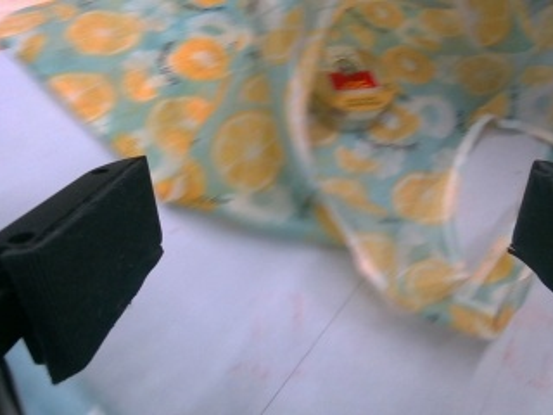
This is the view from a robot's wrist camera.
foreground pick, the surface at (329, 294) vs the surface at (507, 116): The surface at (329, 294)
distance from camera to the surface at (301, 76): 8.4 inches
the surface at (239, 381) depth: 7.6 inches
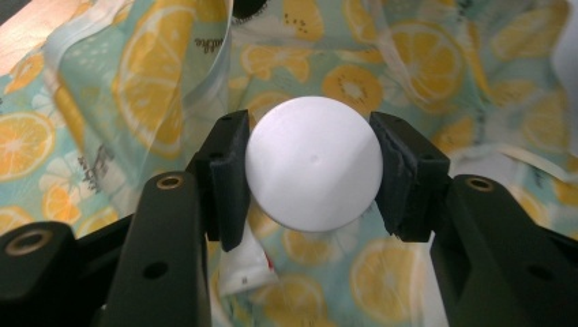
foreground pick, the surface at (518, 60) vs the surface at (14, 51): The surface at (518, 60)
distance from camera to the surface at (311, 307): 7.0 inches
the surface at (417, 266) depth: 7.4 inches
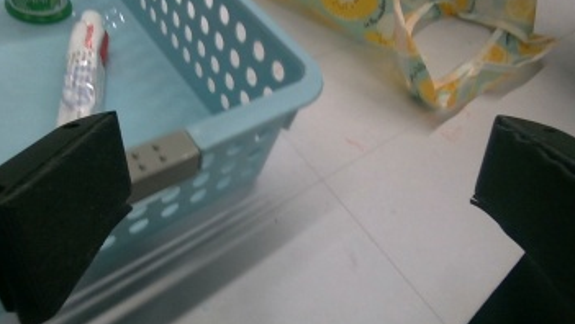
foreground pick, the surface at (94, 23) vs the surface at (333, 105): The surface at (94, 23)
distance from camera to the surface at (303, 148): 9.1 inches
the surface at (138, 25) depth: 9.9 inches
